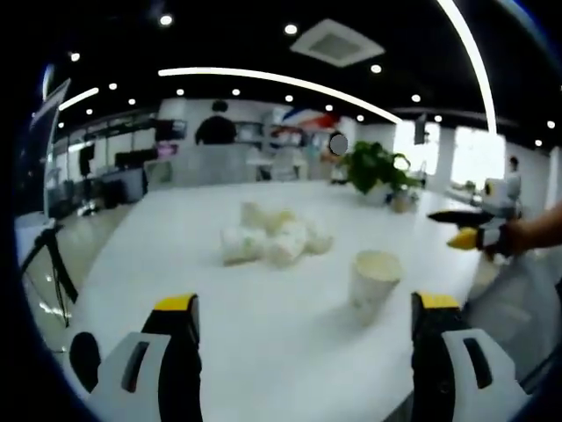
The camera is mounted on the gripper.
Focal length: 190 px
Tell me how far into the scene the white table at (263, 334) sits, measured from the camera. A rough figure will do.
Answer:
The camera is 20 cm from the white table at (263, 334).
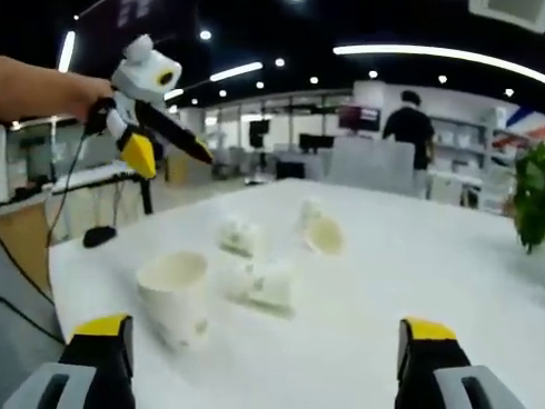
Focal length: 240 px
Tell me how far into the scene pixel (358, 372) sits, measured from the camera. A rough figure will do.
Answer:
The camera is 18 cm from pixel (358, 372).
